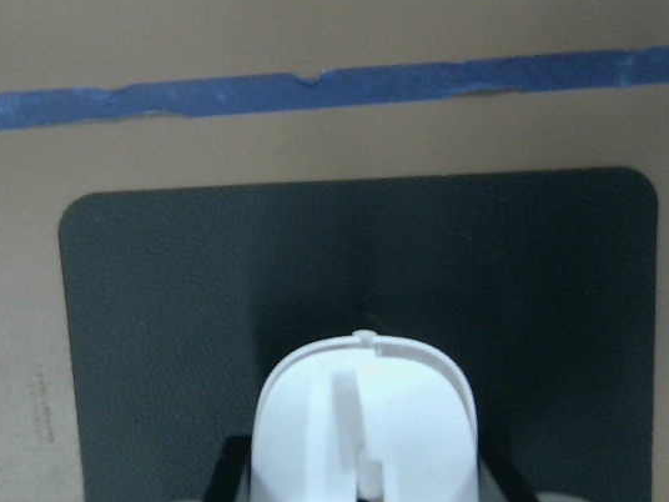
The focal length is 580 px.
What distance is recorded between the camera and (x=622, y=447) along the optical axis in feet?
0.564

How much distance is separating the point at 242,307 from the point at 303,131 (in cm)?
5.1

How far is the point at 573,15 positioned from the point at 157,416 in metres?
0.159

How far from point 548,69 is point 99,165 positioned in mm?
125

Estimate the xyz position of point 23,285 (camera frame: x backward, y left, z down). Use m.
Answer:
(-0.158, 0.086, 0.010)

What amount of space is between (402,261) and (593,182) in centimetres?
5.7

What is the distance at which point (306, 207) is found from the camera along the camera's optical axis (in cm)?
15.9

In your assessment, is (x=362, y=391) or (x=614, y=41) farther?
(x=614, y=41)

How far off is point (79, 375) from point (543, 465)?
0.446ft

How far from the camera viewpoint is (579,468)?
172 millimetres

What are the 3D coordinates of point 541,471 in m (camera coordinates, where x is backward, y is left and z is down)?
(-0.171, -0.060, 0.064)

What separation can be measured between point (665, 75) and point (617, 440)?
0.341 ft

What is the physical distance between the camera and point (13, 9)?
0.150 metres

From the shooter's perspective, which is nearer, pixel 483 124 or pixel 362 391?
pixel 362 391

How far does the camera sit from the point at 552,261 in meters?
0.164

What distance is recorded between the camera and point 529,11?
0.158 metres

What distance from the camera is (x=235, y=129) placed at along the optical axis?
0.156m

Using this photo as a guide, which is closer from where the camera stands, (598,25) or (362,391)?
(362,391)

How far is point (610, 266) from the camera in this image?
165 millimetres

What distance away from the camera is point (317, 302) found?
0.161 metres

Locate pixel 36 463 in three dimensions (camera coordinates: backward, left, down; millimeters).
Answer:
(-164, 86, 61)
